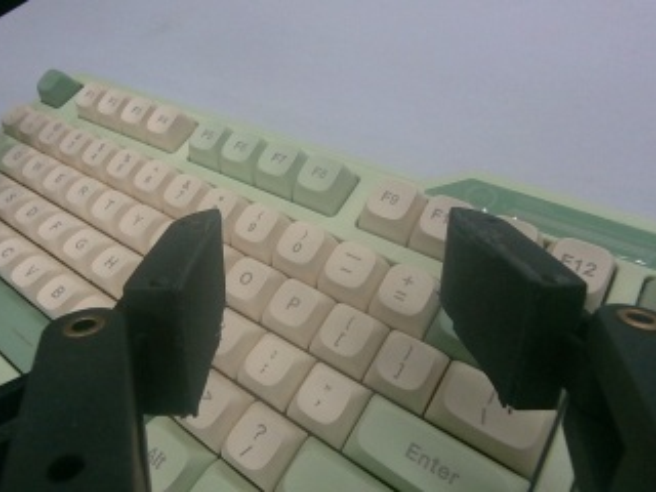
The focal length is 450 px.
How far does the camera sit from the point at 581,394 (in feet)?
0.23

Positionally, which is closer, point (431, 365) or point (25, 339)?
point (431, 365)

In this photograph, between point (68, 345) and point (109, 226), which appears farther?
point (109, 226)

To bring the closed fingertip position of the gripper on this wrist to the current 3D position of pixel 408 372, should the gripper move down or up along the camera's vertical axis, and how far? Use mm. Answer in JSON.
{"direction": "down", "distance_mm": 27}

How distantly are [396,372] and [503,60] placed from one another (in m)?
0.20

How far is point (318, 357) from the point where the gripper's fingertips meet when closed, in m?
0.03

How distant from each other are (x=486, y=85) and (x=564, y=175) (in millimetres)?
72

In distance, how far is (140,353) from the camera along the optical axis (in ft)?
0.24

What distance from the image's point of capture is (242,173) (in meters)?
0.17

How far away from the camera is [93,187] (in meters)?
0.18

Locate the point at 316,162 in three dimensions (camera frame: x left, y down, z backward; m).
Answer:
(0.004, -0.030, -0.161)

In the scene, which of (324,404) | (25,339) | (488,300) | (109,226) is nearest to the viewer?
(488,300)

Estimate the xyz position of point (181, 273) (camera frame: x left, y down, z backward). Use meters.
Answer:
(0.025, 0.005, -0.075)

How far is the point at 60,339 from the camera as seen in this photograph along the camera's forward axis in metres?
0.07

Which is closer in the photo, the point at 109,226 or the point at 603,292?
the point at 603,292

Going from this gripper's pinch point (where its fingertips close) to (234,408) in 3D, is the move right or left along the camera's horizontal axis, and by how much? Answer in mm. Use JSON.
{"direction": "left", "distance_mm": 28}

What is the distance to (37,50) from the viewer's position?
0.35 metres

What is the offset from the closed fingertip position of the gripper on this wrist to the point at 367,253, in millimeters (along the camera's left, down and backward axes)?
(-10, -4, -26)

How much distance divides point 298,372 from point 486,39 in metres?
0.23

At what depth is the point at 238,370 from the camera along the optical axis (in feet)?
0.42

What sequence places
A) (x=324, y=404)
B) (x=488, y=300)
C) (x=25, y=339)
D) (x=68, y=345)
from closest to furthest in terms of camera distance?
1. (x=68, y=345)
2. (x=488, y=300)
3. (x=324, y=404)
4. (x=25, y=339)

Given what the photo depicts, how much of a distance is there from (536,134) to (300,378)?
16.0cm

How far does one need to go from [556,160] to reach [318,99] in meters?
0.12

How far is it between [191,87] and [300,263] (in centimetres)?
19.1

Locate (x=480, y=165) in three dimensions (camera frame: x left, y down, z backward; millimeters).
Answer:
(-68, -36, -203)

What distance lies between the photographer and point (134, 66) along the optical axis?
1.008ft

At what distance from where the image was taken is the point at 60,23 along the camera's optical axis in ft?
1.22
